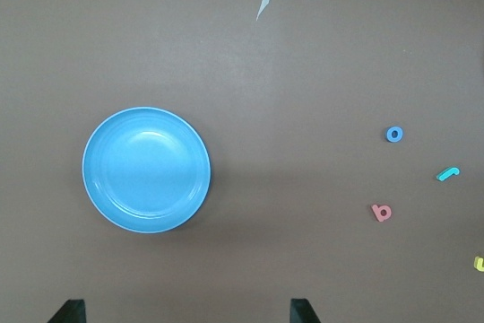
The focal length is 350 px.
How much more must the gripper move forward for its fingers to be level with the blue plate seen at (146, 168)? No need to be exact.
39cm
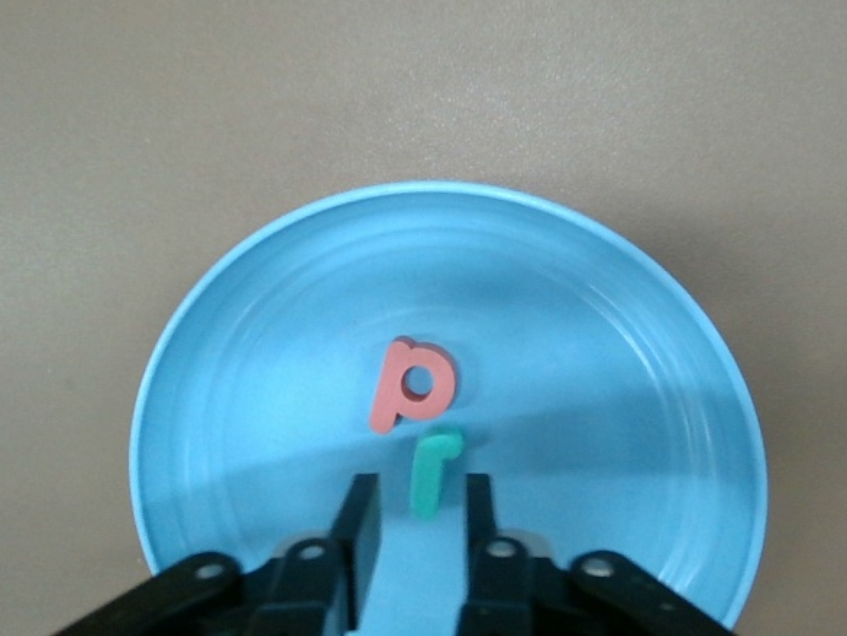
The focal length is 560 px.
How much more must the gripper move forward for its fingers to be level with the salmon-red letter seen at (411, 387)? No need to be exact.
2cm
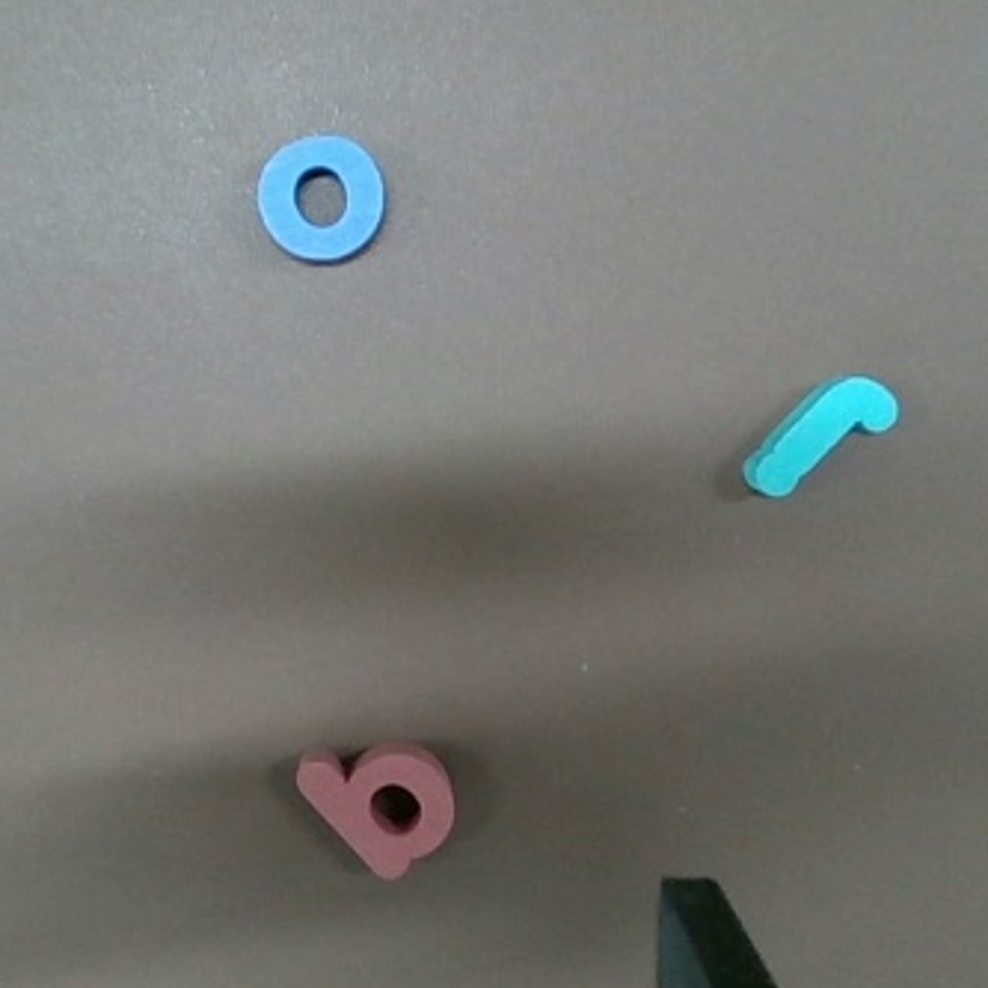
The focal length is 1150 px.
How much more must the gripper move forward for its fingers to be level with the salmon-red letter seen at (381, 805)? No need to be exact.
8cm
